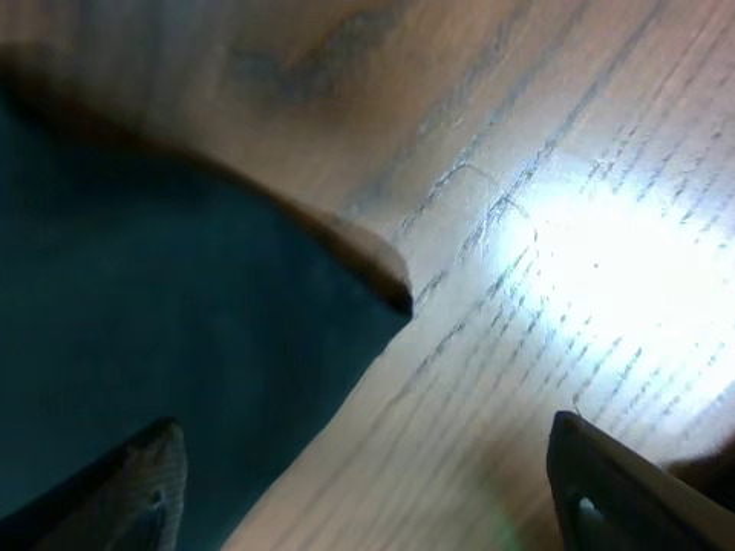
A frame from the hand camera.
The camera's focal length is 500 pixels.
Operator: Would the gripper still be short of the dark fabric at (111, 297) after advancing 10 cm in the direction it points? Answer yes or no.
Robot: no
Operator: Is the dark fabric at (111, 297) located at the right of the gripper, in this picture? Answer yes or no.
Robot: no
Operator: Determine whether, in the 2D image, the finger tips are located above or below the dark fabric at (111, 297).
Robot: below
